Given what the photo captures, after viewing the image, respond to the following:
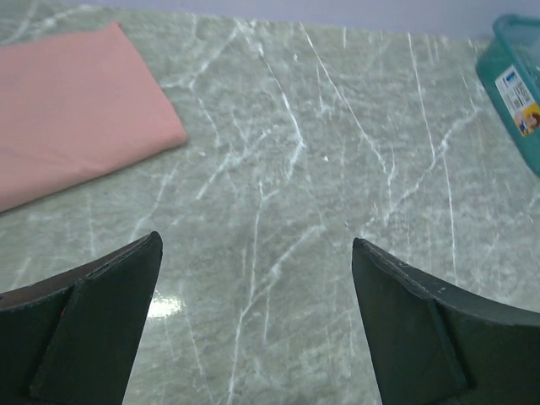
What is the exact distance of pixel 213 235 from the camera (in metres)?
0.40

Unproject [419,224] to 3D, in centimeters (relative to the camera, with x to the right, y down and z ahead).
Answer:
(21.9, 2.9, 47.7)

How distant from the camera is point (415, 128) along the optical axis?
0.56 m

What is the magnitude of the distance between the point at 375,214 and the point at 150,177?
305 millimetres

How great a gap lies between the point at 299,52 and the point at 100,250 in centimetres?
44.2

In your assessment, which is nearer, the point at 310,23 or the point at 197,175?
the point at 197,175

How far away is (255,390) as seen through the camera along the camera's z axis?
13.35 inches

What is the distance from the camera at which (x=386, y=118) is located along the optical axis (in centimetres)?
55.2

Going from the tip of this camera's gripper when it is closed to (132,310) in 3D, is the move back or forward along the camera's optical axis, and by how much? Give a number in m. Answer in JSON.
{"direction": "back", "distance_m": 0.031}

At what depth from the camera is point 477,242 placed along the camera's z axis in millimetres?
490

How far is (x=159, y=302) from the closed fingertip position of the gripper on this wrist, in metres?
0.25

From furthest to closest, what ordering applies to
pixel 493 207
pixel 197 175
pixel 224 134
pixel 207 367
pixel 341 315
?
1. pixel 493 207
2. pixel 224 134
3. pixel 197 175
4. pixel 341 315
5. pixel 207 367

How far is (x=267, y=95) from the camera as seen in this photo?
508 mm

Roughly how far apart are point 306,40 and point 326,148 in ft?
0.74

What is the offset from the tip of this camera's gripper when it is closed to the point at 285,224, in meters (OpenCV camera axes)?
(0.027, 0.008, 0.276)

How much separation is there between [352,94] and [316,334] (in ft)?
1.27

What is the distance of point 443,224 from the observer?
489 millimetres

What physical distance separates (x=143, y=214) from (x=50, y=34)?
1.006 ft

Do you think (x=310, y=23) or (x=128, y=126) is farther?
(x=310, y=23)

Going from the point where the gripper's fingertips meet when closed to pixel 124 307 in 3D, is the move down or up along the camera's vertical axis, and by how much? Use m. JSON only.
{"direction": "down", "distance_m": 0.017}

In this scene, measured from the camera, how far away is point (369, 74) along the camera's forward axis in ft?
1.93

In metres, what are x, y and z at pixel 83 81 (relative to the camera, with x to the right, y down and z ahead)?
(-0.235, -0.157, 0.416)

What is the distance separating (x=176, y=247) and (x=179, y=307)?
0.07 metres

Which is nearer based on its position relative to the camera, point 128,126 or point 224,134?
point 128,126

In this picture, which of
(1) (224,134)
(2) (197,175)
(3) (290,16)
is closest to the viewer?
(2) (197,175)

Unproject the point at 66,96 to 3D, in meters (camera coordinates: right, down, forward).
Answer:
(-0.249, -0.133, 0.402)

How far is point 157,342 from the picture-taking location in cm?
33.6
